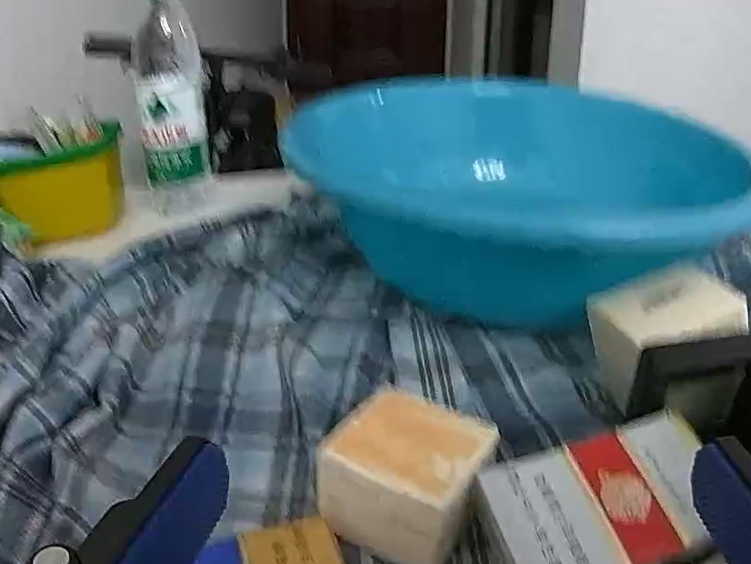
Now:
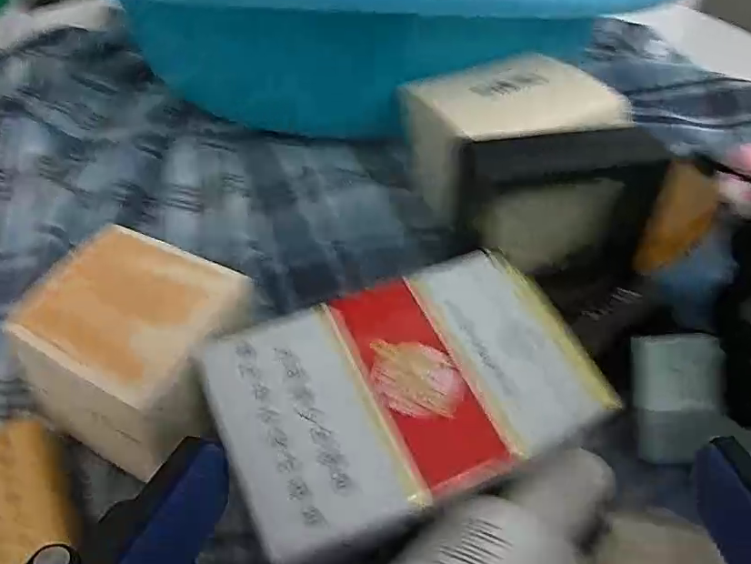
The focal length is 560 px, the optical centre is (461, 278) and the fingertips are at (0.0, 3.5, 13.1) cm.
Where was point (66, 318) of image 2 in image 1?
[372, 448]
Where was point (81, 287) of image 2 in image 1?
[378, 427]
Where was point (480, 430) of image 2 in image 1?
[664, 530]
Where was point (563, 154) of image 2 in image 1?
[709, 353]
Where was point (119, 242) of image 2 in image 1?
[397, 398]
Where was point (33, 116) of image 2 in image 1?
[261, 286]
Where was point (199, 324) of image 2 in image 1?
[477, 458]
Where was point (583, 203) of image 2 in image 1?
[723, 385]
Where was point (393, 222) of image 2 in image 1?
[575, 396]
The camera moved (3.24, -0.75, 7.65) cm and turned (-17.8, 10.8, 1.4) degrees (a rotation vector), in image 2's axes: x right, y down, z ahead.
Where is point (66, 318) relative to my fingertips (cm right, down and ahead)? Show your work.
Same point in image 1: (372, 448)
Lens distortion: too large to triangulate
Estimated depth ≈ 11.5 cm
Right of the camera ≈ -10.0 cm
Down from the camera ≈ 1.0 cm
Offset = (right, down, depth) - fingertips = (-10.0, 1.0, 11.5) - (0.0, 3.5, 13.1) = (-10.0, -2.5, -1.6) cm
Would closing now pinch that exact spot? no
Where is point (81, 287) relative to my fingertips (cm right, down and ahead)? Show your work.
Same point in image 1: (378, 427)
Lens distortion: too large to triangulate
Estimated depth ≈ 12.3 cm
Right of the camera ≈ -10.1 cm
Down from the camera ≈ 0.3 cm
Offset = (right, down, depth) - fingertips = (-10.1, 0.3, 12.3) - (0.0, 3.5, 13.1) = (-10.1, -3.2, -0.8) cm
Would closing now pinch that exact spot? no
